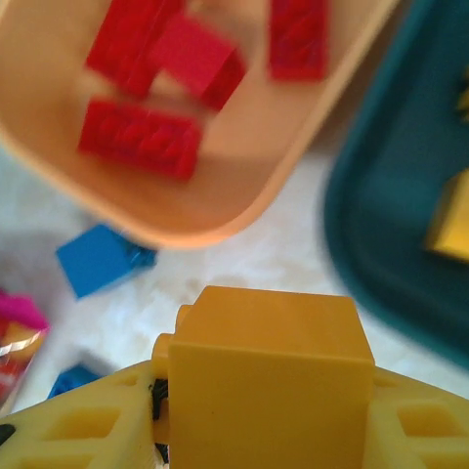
<question>How wide is the blue lego at column 101, row 256, so I know how far to open the claw? Roughly is fine. Don't use digits.</question>
<answer>Four centimetres</answer>
<question>Does a 7 centimetres opening suffice to grasp the red lego at column 135, row 136 across its width?</question>
<answer>Yep</answer>
<question>The red lego at column 135, row 136, length end to end? Roughly is fine. Don't use digits.</question>
<answer>Seven centimetres</answer>
<question>Checking: how far is the red lego at column 135, row 136 from my camera right now? Roughly is fine. Don't use digits.</question>
<answer>Twenty-one centimetres</answer>
